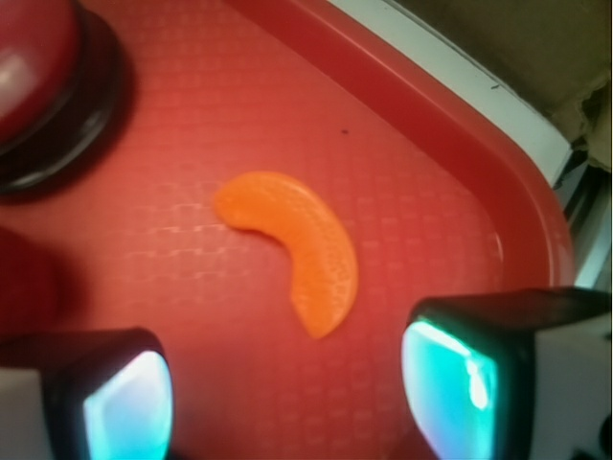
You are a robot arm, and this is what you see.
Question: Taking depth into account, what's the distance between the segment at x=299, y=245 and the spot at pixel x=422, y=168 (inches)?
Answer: 2.4 in

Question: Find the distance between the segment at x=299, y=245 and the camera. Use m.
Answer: 0.102 m

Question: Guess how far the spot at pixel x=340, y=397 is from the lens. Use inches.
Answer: 4.1 in

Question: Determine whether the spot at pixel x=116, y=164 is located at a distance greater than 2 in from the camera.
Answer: yes

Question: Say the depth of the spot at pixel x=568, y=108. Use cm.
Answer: 13.2 cm

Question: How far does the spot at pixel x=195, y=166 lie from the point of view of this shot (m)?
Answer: 0.118 m

